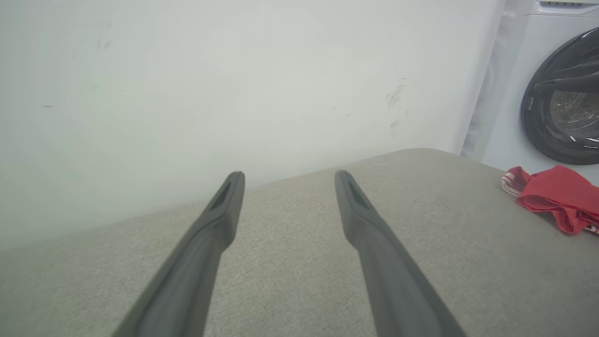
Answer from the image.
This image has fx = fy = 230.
Query: So how far is the surface at (514, 125) from the surface at (319, 119)? Measure in inches.
Result: Roughly 35.0in.
Query: Kindly provide the distance between the surface at (113, 25) and the surface at (519, 27). Measure in inches.
Result: Close to 49.7in.
Query: Tell me how far it is between the surface at (89, 106) and the surface at (102, 49). Measure in inches.
Result: Roughly 4.0in in a straight line.
Query: I'd like the distance from the camera to the surface at (519, 27). Measure in inches.
Result: It's roughly 32.6in from the lens.
Query: Which sits closer to the camera, the surface at (319, 119) or the surface at (113, 25), in this frame?
Result: The nearer one is the surface at (113, 25).
Query: Depth to the surface at (514, 125), please. Measure in inches.
Result: 36.5in, roughly.
